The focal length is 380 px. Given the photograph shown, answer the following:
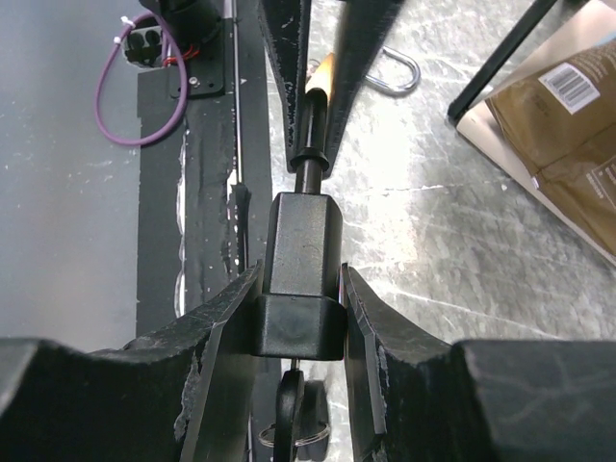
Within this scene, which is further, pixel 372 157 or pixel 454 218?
pixel 372 157

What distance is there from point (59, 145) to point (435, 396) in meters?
0.56

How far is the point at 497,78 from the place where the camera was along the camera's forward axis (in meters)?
0.44

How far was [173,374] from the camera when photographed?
0.190 ft

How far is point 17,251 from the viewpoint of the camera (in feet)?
1.45

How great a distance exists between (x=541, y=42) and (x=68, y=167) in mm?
594

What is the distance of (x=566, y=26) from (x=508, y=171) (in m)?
0.18

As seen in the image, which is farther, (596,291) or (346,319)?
(596,291)

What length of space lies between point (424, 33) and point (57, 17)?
50.6 cm

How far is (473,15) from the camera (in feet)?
1.53

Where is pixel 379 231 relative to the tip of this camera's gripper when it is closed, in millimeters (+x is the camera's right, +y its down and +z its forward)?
(75, -16, 261)

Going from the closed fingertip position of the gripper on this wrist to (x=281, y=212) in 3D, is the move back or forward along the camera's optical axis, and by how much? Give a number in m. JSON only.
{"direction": "back", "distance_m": 0.035}

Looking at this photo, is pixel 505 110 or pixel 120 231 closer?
pixel 505 110

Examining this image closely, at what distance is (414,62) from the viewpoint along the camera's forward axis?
0.46 metres

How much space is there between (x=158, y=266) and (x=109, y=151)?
16.5 cm

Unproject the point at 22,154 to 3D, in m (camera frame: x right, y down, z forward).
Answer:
(-0.372, -0.095, 0.476)

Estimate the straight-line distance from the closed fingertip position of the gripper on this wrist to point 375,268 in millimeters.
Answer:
262

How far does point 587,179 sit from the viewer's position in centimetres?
35.8

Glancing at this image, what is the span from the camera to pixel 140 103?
477mm

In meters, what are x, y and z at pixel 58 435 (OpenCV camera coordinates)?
(-0.026, 0.021, 0.038)

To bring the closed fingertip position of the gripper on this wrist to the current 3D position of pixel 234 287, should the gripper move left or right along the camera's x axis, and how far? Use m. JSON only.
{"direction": "left", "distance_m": 0.020}

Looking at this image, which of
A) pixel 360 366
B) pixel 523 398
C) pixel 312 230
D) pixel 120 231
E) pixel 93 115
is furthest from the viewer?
pixel 93 115

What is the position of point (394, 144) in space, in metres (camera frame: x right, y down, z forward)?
(0.091, -0.096, 0.434)

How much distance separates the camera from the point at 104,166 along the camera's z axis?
0.46m

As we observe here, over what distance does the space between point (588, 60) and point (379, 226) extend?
259 millimetres

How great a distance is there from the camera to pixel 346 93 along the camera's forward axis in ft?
0.45

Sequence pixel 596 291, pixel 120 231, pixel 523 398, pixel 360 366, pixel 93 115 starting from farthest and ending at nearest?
pixel 93 115 → pixel 120 231 → pixel 596 291 → pixel 360 366 → pixel 523 398
